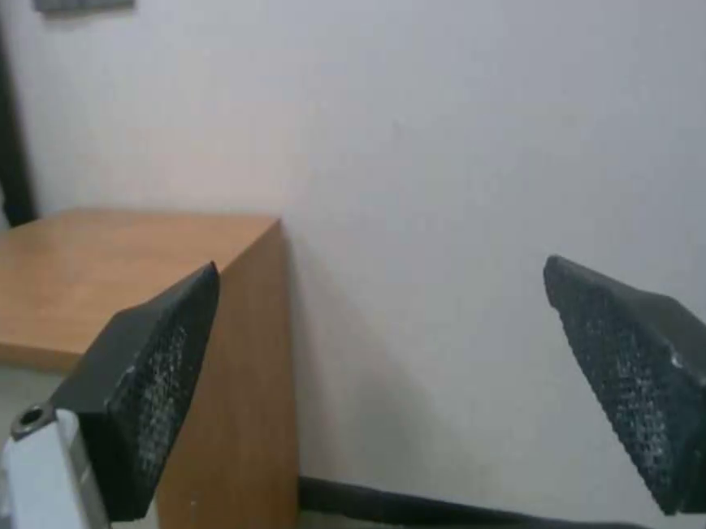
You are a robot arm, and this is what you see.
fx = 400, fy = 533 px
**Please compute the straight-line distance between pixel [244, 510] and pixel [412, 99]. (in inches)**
19.0 in

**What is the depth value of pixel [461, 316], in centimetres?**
61.7 cm

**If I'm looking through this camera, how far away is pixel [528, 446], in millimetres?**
659 mm

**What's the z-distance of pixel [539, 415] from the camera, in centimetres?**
64.0 cm

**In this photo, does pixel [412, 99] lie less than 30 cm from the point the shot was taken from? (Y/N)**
N

